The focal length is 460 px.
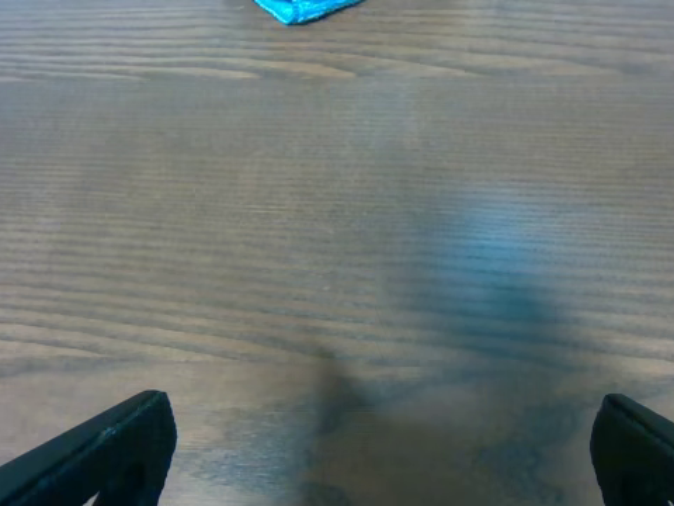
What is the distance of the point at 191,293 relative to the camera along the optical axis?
0.707 feet

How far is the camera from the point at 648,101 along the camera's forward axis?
241mm

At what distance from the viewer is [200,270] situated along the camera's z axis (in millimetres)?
221

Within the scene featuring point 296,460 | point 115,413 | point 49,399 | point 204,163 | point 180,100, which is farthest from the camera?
point 180,100

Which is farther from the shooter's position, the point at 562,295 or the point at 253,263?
the point at 253,263

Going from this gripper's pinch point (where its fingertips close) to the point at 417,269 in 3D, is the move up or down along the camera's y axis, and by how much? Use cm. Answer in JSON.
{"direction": "up", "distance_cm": 2.6}

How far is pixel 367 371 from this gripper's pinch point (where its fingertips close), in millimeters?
93

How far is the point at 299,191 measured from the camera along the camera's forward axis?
0.779 feet

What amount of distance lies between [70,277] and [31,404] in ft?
0.193

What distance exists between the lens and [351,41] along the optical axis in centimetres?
29.5

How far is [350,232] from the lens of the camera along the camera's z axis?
22.1 cm

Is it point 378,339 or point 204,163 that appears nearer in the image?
point 378,339

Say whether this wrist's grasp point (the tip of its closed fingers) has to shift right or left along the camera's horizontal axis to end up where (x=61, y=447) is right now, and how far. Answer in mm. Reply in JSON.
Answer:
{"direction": "left", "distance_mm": 49}

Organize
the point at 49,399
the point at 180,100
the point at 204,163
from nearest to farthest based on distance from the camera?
1. the point at 49,399
2. the point at 204,163
3. the point at 180,100

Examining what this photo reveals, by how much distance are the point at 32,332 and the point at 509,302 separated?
0.212 m

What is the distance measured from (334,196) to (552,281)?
0.112 m

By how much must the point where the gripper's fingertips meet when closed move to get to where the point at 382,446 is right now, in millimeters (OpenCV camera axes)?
(10, 39, 76)

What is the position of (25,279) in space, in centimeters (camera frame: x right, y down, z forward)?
(-14.8, 1.2, 23.1)

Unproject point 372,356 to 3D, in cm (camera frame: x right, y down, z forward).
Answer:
(1.5, 4.3, 18.9)

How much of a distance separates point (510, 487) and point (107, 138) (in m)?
0.272

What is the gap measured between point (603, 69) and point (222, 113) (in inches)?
8.96

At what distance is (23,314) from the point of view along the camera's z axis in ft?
0.726

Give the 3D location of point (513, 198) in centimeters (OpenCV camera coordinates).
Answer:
(8.8, -2.7, 21.9)

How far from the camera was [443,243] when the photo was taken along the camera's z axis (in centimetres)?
21.2

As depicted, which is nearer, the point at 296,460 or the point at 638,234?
the point at 296,460

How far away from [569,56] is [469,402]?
0.220 meters

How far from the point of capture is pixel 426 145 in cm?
24.4
